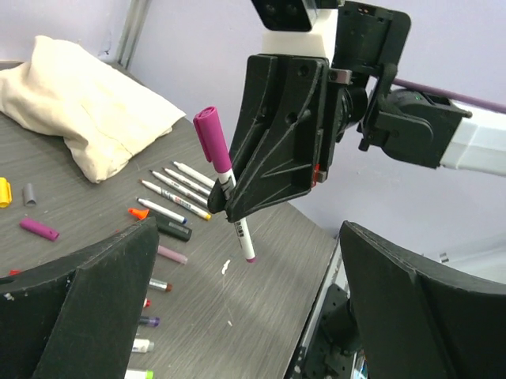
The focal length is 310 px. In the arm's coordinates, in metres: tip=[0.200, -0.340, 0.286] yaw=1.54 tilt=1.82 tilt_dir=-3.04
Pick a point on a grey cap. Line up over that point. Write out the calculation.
Grey cap: pixel (28, 193)
Where the gripper would land: below the image
Offset right in the image ≈ -0.191 m
Offset up in the image ≈ 0.207 m
Image right, in the arm's axes = (cos(yaw), sin(yaw)) = (cos(1.54), sin(1.54)) = (0.031, 1.000)
Image up, in the arm's axes = (-sin(yaw), cos(yaw)) = (-1.000, 0.031)
Move = offset right × image right + offset up × image up = -0.191 × (0.031, 1.000) + 0.207 × (-1.000, 0.031) = (-0.213, -0.185) m
New position = tip + move = (0.200, -0.340) + (-0.213, -0.185) = (-0.013, -0.525) m
Distance to move = √((-0.213)² + (-0.185)²) = 0.282 m
Lined up already (within 0.02 m)? 0.282 ≥ 0.02, so no
